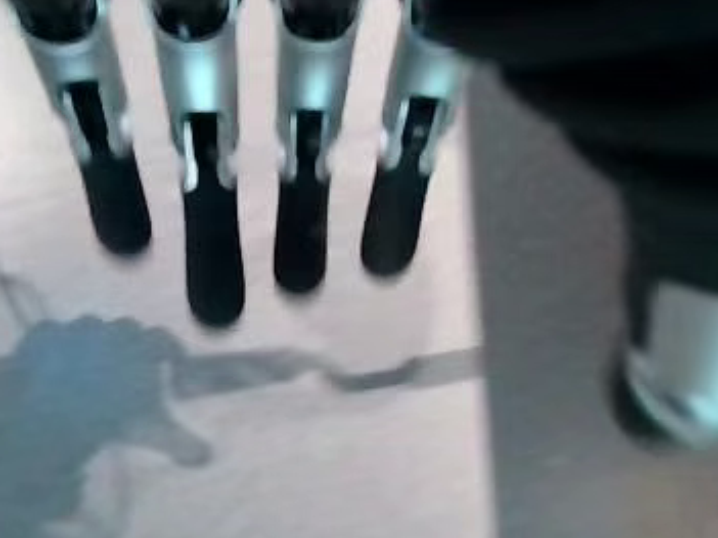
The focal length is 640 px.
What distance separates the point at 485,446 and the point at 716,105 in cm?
41.3

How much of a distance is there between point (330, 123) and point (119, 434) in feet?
0.937

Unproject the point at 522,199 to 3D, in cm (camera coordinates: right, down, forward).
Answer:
(11.6, -4.8, 49.9)

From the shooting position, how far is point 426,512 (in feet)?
1.442

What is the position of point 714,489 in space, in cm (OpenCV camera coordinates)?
(31.0, 19.5, 58.1)

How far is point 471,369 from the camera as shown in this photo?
0.465 meters

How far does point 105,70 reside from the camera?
0.106 m

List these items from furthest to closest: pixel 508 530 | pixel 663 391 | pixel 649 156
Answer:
pixel 508 530 > pixel 663 391 > pixel 649 156

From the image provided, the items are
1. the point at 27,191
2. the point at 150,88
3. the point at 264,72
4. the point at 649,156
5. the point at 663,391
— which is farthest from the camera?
the point at 264,72

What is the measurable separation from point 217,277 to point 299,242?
1.9 centimetres

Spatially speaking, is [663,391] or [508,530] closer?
[663,391]

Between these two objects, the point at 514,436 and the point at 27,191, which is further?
the point at 514,436

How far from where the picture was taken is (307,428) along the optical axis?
1.317 feet

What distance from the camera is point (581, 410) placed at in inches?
20.18

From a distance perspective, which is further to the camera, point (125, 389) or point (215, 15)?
point (125, 389)

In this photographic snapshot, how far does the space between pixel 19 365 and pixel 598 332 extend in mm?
418

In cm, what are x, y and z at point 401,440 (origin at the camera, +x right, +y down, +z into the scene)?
(3.0, 11.7, 43.5)

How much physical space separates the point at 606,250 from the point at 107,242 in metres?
0.475

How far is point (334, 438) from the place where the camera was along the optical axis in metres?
0.410

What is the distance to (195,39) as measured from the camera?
10.9 centimetres

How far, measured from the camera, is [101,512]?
332 millimetres

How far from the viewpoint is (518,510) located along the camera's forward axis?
1.567 ft

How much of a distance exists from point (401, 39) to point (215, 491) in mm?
310
